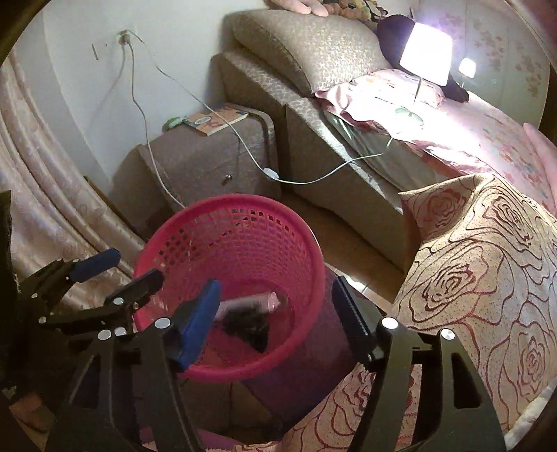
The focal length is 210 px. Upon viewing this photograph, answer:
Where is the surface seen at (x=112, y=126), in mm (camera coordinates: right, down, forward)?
(-653, -412, 595)

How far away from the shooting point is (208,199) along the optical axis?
10.18 inches

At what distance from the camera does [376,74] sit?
30.16 inches

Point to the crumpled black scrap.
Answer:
(248,325)

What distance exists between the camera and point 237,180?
77.4cm

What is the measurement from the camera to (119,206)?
80.2 centimetres

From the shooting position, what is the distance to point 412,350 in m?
0.061

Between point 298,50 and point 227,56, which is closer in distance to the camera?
point 298,50

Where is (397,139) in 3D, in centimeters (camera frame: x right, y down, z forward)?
(35.7, -26.5, 52.3)

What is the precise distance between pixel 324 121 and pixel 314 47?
0.345 meters

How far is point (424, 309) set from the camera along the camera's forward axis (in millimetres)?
144

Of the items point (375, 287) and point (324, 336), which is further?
point (375, 287)

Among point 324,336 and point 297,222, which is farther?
point 324,336

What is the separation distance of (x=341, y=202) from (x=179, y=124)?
0.741m

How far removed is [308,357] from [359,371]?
15.2 cm

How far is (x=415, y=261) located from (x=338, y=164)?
0.498 meters

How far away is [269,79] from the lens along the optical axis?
670mm

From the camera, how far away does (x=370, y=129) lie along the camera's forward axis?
22.47 inches
